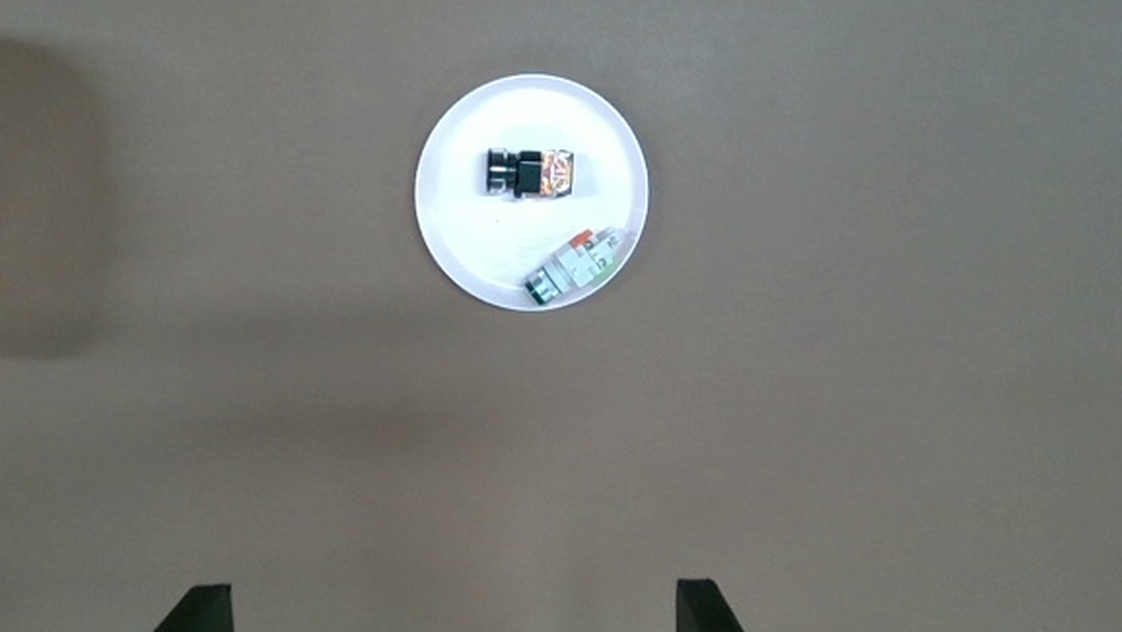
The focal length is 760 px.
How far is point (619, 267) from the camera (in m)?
0.601
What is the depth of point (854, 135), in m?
0.600
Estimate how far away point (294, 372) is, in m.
0.635
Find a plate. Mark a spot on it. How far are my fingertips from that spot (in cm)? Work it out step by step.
Where the fingertips would meet: at (454, 596), depth ≈ 16.4 cm
Plate: at (489, 240), depth ≈ 61.3 cm
Ahead = object depth - fingertip depth = 61.3 - 16.4 = 44.9 cm
Right of the fingertips ≈ -0.1 cm
Down from the fingertips ≈ -12.6 cm
Total distance = √(ahead² + right² + down²) = √(44.9² + (-0.1)² + (-12.6)²) = 46.6 cm
